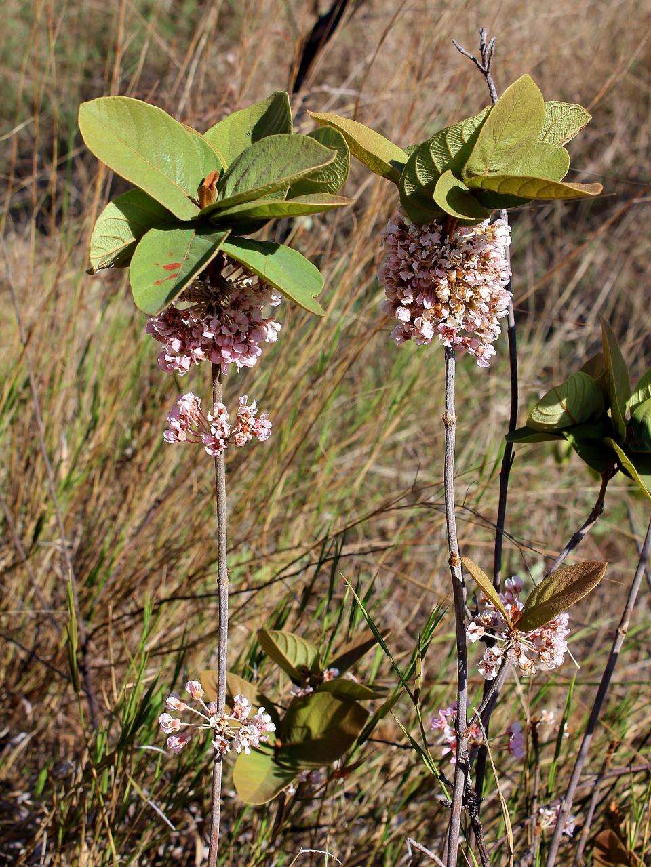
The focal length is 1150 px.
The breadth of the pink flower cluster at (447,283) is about 82 mm.
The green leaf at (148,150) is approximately 38 mm in width.
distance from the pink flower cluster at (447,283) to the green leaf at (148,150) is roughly 166 mm
